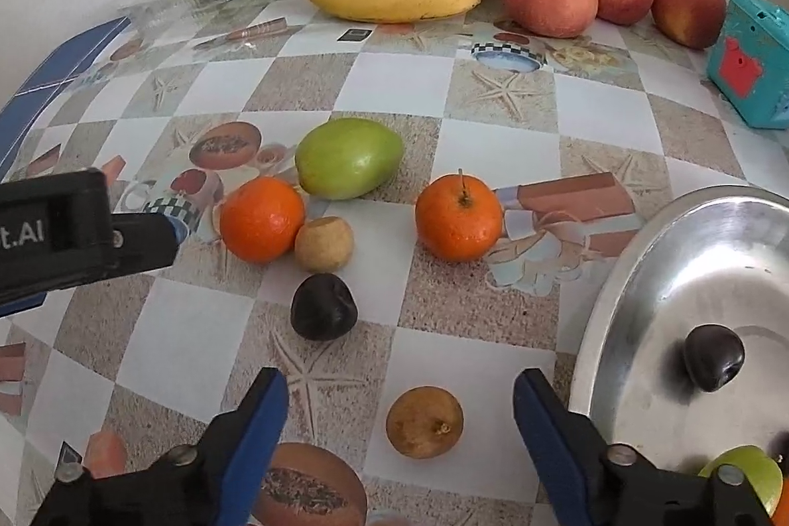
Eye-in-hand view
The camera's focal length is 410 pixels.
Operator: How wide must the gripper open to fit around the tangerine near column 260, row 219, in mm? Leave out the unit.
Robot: 40
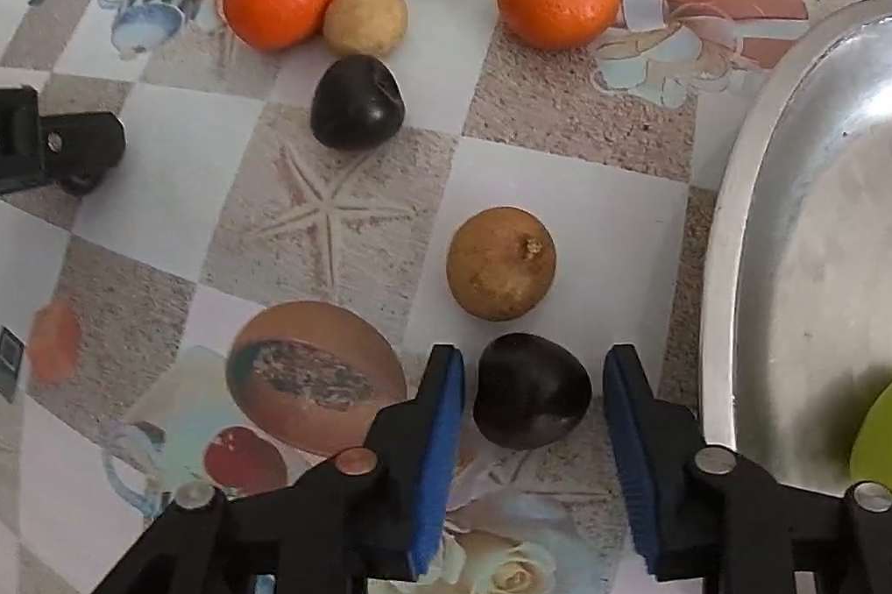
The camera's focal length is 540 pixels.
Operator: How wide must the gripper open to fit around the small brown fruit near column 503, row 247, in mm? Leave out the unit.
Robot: 25
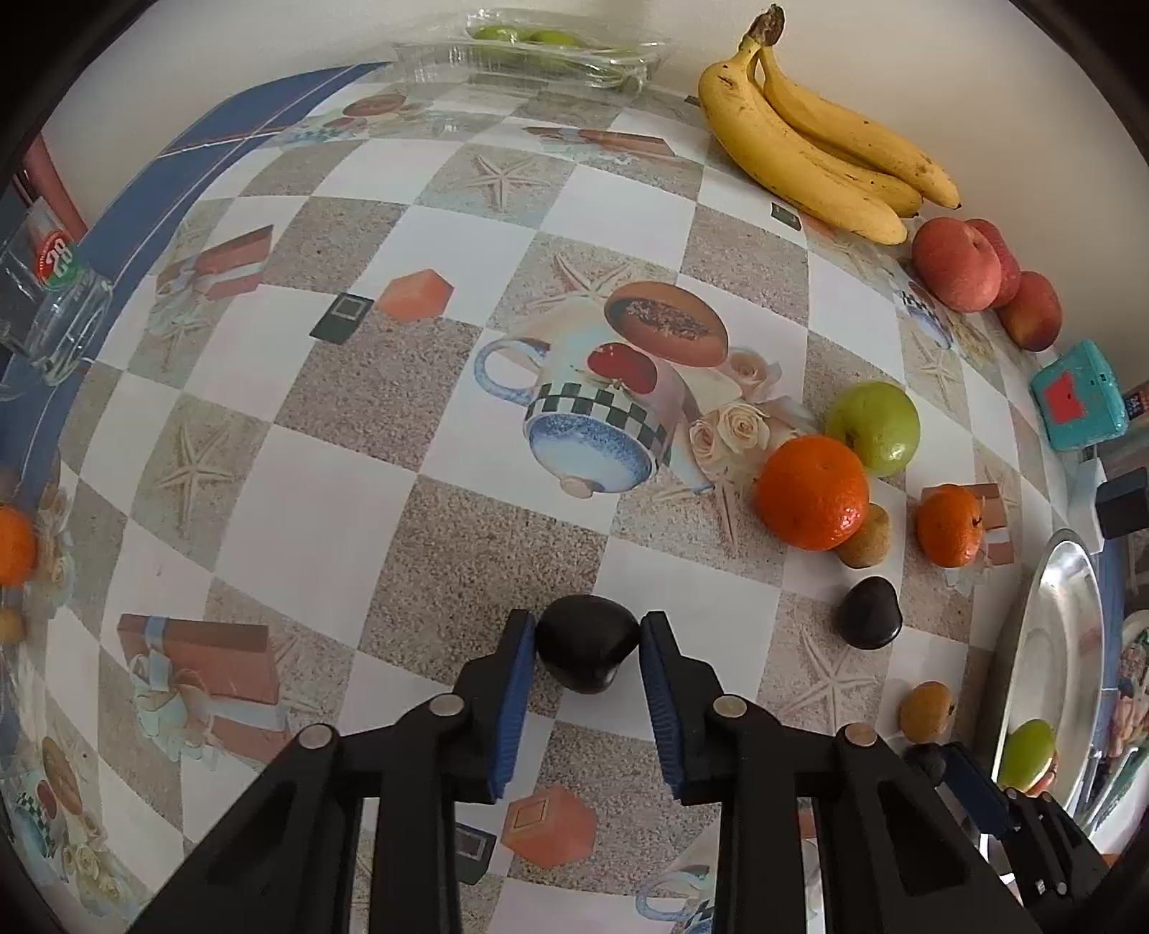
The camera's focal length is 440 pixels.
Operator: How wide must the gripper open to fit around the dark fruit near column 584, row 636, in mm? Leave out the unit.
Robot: 25
